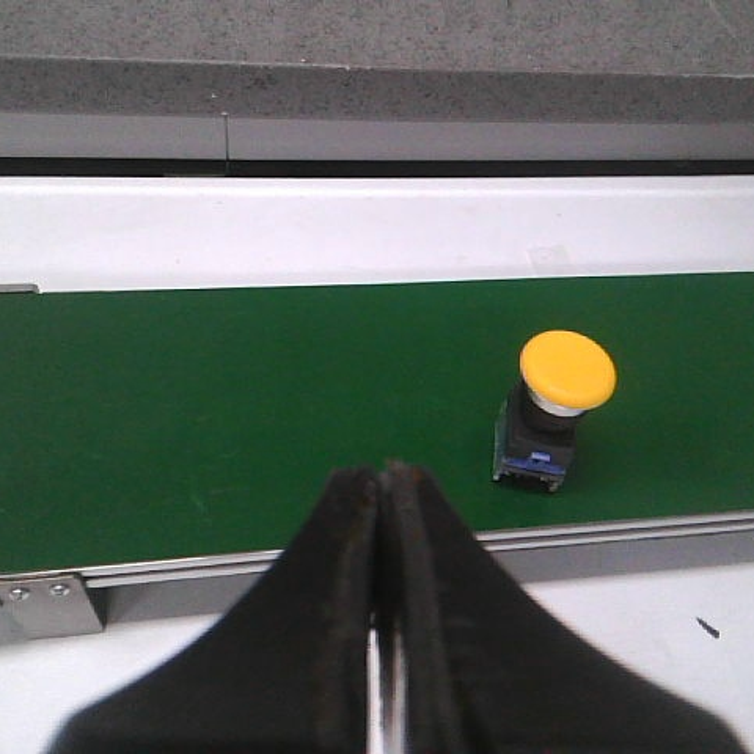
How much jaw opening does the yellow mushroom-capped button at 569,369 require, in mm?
Somewhere near 37 millimeters.
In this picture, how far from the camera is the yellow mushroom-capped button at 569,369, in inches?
12.0 inches or so.
